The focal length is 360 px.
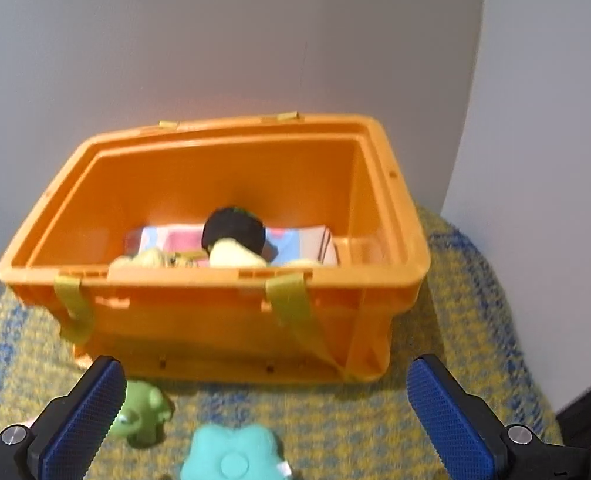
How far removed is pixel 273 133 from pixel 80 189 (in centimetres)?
18.7

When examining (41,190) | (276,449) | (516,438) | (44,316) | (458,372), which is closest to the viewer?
(516,438)

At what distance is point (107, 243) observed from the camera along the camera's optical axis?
1.111 feet

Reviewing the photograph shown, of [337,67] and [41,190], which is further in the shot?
[41,190]

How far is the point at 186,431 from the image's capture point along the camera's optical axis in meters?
0.254

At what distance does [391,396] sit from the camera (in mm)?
269

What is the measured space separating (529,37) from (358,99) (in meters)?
0.209

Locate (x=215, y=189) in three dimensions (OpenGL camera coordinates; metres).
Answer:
(-0.080, 0.051, -0.355)

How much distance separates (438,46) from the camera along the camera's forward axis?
13.57 inches

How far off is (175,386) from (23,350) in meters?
0.188

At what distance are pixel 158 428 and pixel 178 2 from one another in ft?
1.332

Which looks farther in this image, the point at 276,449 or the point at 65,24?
the point at 65,24

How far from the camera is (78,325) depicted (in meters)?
0.227

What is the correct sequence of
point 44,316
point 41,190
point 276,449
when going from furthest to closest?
point 41,190
point 44,316
point 276,449

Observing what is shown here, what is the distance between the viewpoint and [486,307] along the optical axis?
329 mm

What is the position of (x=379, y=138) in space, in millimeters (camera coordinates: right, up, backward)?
(71, 85, -289)

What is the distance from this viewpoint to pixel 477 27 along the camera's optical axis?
0.324m

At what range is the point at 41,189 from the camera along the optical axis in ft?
1.454

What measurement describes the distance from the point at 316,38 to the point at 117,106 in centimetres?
24.1

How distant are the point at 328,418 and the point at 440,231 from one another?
25.5 cm

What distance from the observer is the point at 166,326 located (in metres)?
0.247

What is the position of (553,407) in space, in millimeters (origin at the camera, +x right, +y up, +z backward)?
(246, -150, -248)

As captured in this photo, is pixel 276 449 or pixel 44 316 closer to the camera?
pixel 276 449
